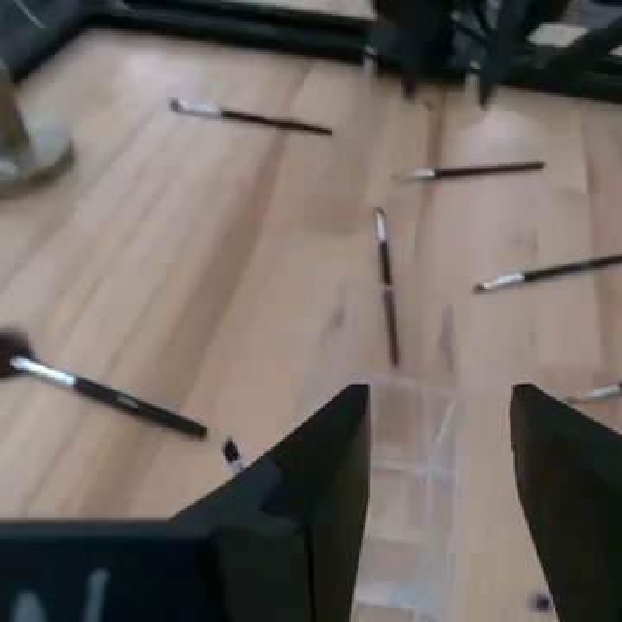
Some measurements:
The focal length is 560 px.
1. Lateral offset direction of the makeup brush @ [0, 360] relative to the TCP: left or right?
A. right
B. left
B.
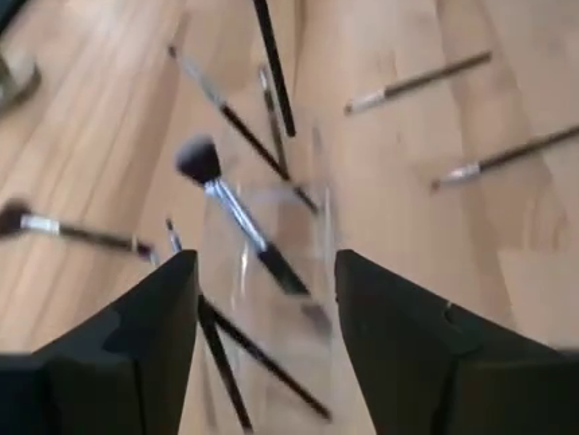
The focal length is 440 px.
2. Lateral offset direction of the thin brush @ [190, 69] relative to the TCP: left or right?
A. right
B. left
B.
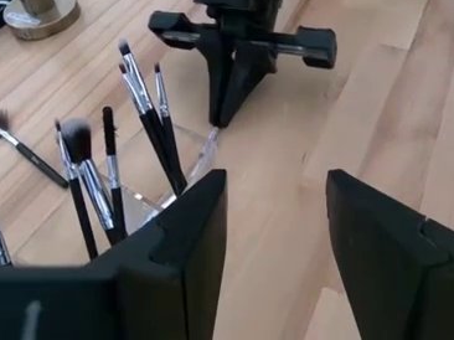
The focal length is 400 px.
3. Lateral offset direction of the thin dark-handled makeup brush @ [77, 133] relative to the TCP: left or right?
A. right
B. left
B.
